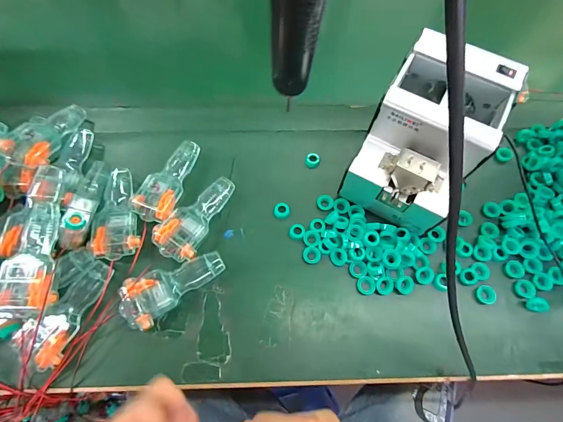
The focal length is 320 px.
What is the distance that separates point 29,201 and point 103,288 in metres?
0.140

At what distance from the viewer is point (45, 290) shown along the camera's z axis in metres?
0.346

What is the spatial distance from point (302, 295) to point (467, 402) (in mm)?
1427

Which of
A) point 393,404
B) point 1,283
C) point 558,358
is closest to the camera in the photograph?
point 1,283

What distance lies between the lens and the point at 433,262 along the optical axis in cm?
42.4

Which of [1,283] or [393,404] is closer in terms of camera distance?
[1,283]

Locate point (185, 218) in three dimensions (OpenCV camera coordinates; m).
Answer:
(-0.124, 0.009, 0.415)

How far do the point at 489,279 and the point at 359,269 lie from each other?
0.169 m

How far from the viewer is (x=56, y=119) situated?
1.553ft

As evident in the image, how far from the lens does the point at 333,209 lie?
44.4 cm

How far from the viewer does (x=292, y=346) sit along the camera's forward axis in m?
0.381

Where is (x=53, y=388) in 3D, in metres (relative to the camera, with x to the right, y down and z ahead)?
(-0.251, 0.196, 0.356)

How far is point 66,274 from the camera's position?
385mm

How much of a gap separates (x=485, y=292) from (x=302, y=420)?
284 mm

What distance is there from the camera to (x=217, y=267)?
0.403 metres

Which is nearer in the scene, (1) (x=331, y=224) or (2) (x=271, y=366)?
(2) (x=271, y=366)

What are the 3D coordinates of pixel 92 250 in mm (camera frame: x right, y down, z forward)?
(-235, 49, 400)

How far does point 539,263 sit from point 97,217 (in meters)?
0.580

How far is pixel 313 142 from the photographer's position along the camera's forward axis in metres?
0.496

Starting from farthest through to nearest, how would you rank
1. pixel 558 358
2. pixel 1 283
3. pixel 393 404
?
pixel 393 404 → pixel 558 358 → pixel 1 283

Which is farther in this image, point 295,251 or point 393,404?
point 393,404

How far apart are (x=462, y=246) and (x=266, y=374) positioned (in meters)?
0.297

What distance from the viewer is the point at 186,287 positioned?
15.53 inches
